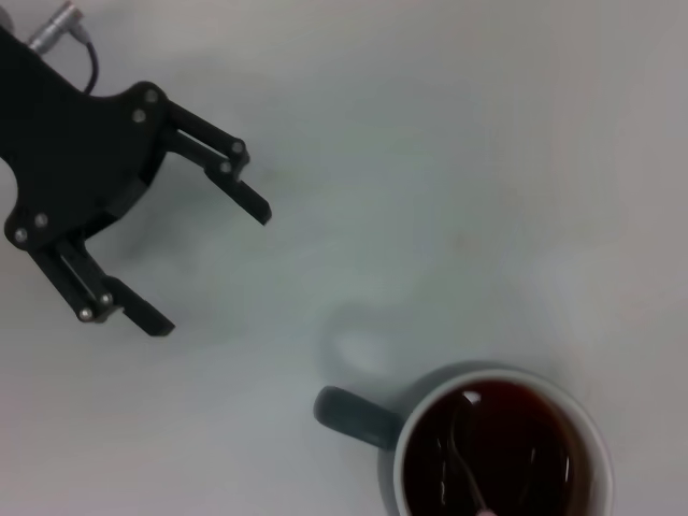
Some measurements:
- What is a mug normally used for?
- It is used for drinking beverages such as tea or coffee.
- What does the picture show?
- A black robotic gripper reaches in from the left over a pale surface, with a mug of dark liquid at the bottom right.
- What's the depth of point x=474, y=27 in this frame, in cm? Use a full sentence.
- In camera coordinates, point x=474, y=27 has a depth of 37.3 cm.
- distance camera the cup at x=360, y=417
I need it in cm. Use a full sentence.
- The camera is separated from the cup at x=360, y=417 by 30.4 cm.
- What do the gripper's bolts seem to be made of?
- Silvery metal
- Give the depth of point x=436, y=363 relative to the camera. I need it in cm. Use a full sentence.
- Point x=436, y=363 sits 33.2 cm from the camera.
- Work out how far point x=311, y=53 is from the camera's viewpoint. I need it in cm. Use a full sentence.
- From the viewpoint of this photo, point x=311, y=53 is 37.6 cm away.
